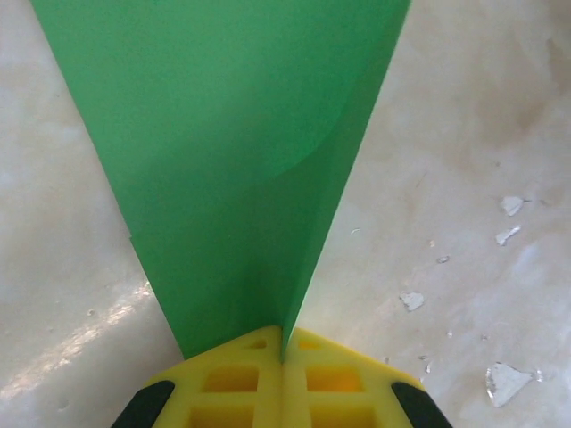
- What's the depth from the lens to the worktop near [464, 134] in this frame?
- 11.3 cm.
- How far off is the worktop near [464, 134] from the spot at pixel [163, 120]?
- 9.3 cm.
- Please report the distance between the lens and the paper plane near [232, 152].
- 9.7 cm.
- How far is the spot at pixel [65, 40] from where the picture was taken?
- 8.9 cm.
